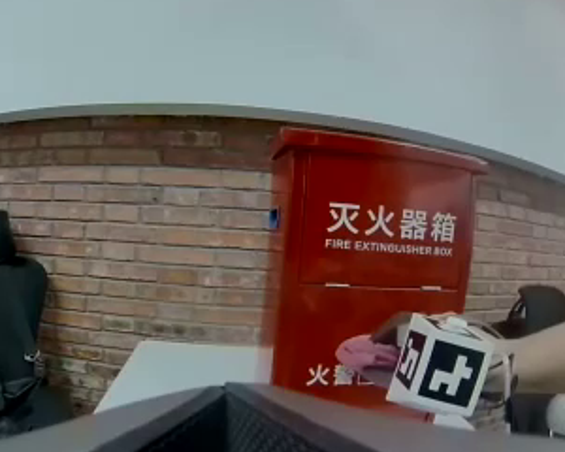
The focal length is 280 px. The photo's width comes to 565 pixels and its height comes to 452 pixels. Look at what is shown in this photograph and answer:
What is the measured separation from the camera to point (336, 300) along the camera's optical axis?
16.57 inches

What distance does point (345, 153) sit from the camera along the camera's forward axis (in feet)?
1.35

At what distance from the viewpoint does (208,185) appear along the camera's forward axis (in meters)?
0.81

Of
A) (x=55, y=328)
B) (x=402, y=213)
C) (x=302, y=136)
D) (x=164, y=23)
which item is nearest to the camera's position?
(x=302, y=136)

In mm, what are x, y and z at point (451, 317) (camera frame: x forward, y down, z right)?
(284, 94, 183)

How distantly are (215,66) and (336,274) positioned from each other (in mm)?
595

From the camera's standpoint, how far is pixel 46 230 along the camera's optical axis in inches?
27.89

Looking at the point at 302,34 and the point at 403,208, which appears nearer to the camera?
the point at 403,208

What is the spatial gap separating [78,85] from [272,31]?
1.782 ft

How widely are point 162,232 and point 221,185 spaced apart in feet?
0.74

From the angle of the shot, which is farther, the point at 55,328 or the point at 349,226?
the point at 55,328

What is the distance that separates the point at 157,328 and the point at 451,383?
80.7 centimetres

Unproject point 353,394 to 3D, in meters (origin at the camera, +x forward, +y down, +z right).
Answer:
(0.430, 0.274, 0.126)

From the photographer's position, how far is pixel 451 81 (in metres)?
0.81

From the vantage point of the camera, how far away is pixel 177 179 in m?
0.79

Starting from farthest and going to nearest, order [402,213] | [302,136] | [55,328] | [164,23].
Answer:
[55,328], [164,23], [402,213], [302,136]

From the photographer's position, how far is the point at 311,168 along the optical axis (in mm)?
408

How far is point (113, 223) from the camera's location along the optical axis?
0.76m

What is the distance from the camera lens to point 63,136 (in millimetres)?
712

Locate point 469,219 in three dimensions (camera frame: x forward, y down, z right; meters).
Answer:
(0.456, -0.014, 0.317)

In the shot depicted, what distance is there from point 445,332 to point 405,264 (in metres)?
0.22

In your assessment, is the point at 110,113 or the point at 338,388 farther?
the point at 110,113

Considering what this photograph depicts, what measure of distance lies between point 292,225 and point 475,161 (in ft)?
1.08
